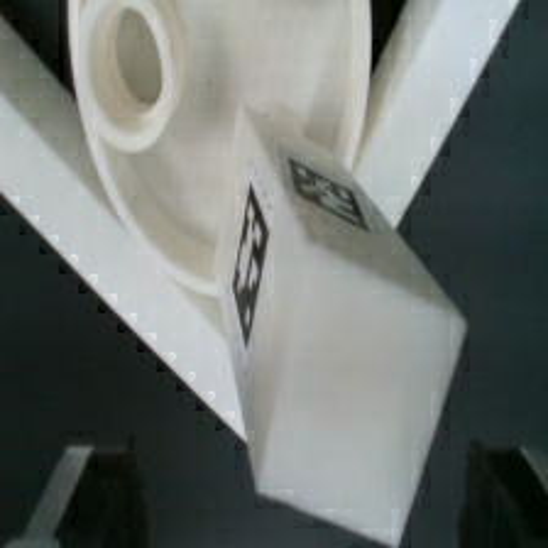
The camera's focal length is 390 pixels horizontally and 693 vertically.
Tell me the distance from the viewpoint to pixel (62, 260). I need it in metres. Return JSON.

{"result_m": 0.182}

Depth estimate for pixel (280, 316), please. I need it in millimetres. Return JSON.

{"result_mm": 85}

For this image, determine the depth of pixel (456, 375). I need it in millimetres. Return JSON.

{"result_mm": 200}

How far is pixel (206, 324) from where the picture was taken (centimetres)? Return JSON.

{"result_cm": 15.8}

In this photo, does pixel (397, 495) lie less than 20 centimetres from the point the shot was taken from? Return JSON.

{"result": true}

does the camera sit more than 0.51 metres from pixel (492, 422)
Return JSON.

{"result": false}

